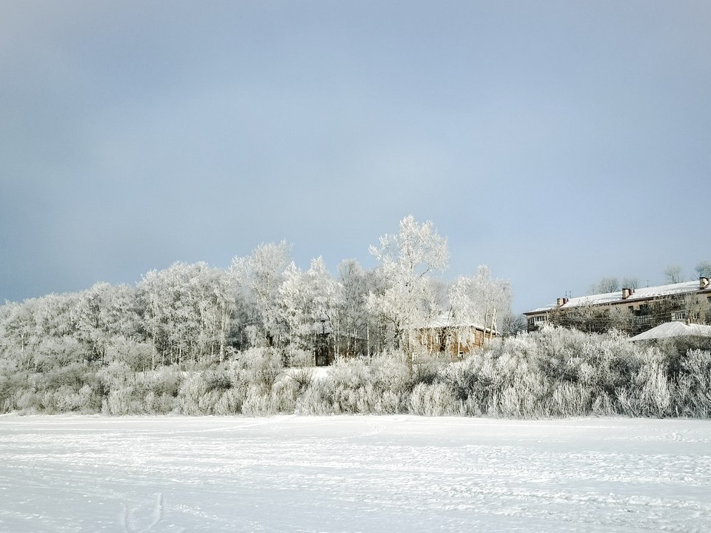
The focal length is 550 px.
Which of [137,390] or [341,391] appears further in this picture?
[137,390]

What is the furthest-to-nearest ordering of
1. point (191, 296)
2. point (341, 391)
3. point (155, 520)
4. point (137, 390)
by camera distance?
point (191, 296)
point (137, 390)
point (341, 391)
point (155, 520)

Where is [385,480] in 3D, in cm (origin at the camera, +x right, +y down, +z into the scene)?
(35, 245, 633)

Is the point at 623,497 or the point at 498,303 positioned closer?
the point at 623,497

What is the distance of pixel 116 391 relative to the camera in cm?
2310

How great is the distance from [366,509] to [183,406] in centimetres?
1742

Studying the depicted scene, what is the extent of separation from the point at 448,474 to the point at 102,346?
42.2 m

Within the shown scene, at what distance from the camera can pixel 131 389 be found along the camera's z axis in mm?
23097

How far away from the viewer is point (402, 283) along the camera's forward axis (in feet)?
111

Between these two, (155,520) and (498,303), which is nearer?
(155,520)

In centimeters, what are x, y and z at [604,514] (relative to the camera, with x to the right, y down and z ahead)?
(205, 204, 443)

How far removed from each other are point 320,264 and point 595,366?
88.9 feet

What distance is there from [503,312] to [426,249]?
2266 cm

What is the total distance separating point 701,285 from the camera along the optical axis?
61.1m

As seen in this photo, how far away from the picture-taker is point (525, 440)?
9568 mm

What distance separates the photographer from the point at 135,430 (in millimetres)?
14837

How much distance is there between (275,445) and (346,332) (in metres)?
30.3

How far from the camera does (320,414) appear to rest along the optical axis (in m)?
17.9

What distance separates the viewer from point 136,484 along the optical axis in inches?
265

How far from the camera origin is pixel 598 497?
5018mm

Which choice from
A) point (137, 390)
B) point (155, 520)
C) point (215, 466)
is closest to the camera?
point (155, 520)

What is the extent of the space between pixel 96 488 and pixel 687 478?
6.56 meters

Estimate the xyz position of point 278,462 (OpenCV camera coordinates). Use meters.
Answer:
(-1.12, 2.88, 8.19)
